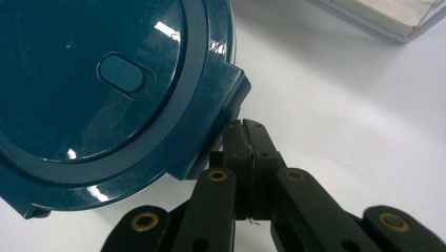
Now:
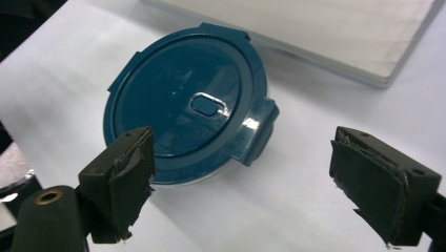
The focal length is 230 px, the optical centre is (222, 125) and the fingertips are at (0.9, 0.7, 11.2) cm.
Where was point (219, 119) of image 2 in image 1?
[147, 100]
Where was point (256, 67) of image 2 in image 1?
[213, 2]
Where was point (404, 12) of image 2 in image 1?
out of view
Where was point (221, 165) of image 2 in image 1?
[151, 182]
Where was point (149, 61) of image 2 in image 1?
out of view
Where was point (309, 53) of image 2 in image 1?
out of view
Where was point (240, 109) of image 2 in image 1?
[183, 83]
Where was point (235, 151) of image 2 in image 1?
[172, 164]
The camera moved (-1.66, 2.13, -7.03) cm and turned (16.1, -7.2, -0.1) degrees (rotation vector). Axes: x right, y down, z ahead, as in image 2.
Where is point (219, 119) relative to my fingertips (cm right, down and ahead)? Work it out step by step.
Same point in image 1: (147, 100)
Lens distortion: small
Without the rotation = (147, 100) rotated by (-16.1, 7.2, 0.1) degrees = (178, 165)
Shift in y = 165 - 119 = 46 px
Pixels from centre = 165 - 125 = 40 px
Depth = (focal length * move down - pixels from centre * move ahead) / shift = (230 * 2.13 - 40 * (-7.03)) / 46 = (489.9 - (-281.2)) / 46 = 771.1 / 46 = 16.8 cm
Right of the camera = (x - centre x) * depth / focal length = (219 - 222) * 16.8 / 230 = -0.2 cm
Down from the camera = (y - centre y) * depth / focal length = (119 - 125) * 16.8 / 230 = -0.4 cm
Offset = (right, down, depth) - fingertips = (-0.2, -0.4, 16.8) - (0.9, 0.7, 11.2) = (-1.1, -1.1, 5.6) cm
Between the fingers? no
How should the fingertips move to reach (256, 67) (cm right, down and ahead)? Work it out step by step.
Same point in image 1: (213, 2)
Lens distortion: small
Without the rotation = (213, 2) rotated by (-16.1, 7.2, 0.1) degrees = (242, 76)
Shift in x = 242 - 256 = -14 px
Pixels from centre = 242 - 222 = 20 px
Depth = (focal length * move right - pixels from centre * move ahead) / shift = (230 * (-1.66) - 20 * (-7.03)) / (-14) = (-381.8 - (-140.6)) / (-14) = -241.2 / (-14) = 17.2 cm
Right of the camera = (x - centre x) * depth / focal length = (256 - 222) * 17.2 / 230 = 2.5 cm
Down from the camera = (y - centre y) * depth / focal length = (67 - 125) * 17.2 / 230 = -4.3 cm
Offset = (right, down, depth) - fingertips = (2.5, -4.3, 17.2) - (0.9, 0.7, 11.2) = (1.6, -5.0, 6.0) cm
Between the fingers? no
